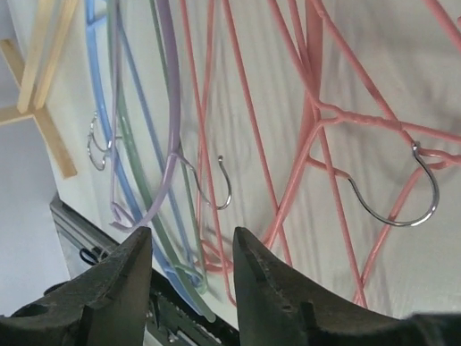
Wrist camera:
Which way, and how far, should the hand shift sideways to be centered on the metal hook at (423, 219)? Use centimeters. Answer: right 13.8 cm
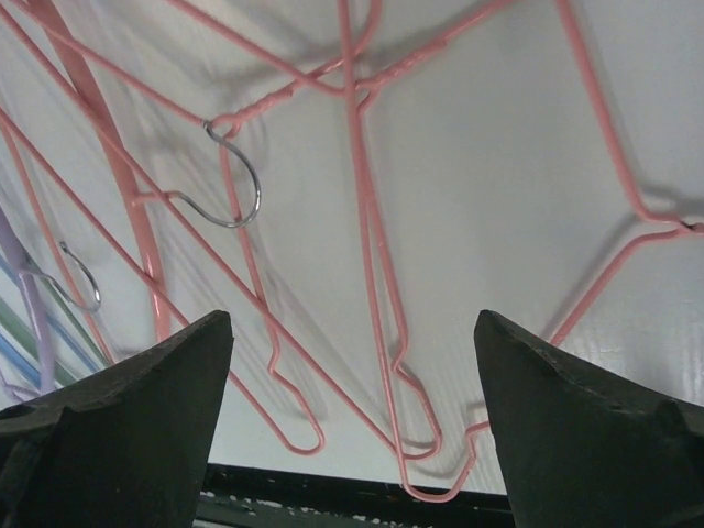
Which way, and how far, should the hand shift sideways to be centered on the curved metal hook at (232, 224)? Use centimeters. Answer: left 7.0 cm
